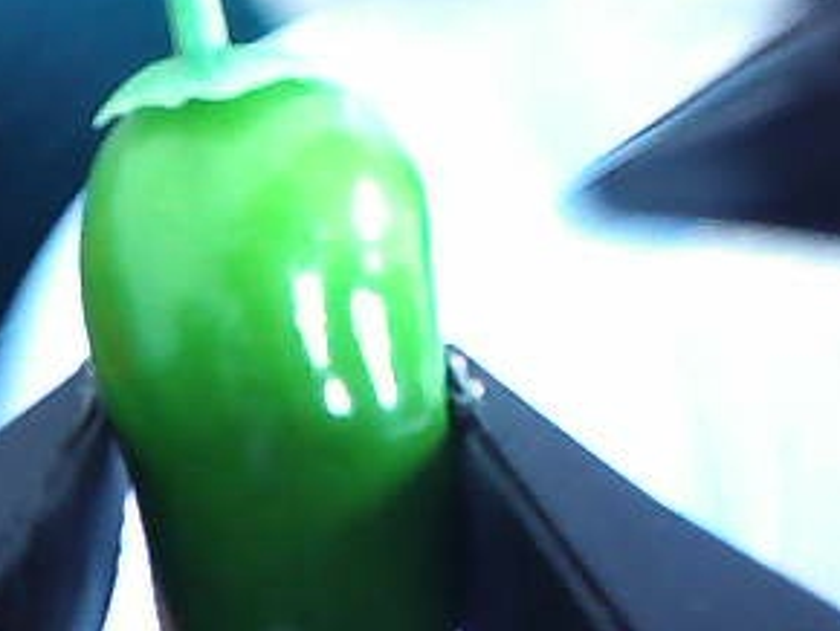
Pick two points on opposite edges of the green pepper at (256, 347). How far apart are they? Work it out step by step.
Real size ≈ 2.9 cm
Edge pixels: (93, 364), (436, 329)
Size in the image = √((436 - 93)² + (364 - 329)²) = 345 px
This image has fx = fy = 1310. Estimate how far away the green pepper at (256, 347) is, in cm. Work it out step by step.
Depth = focal length · real size / size in the image = 1310 · 2.9 / 345 = 11.0 cm
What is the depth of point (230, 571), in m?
0.11
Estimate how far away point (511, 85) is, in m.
0.47
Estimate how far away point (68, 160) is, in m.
0.37
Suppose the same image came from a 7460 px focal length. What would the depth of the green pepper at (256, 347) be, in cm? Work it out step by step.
Depth = focal length · real size / size in the image = 7460 · 2.9 / 345 = 62.7 cm
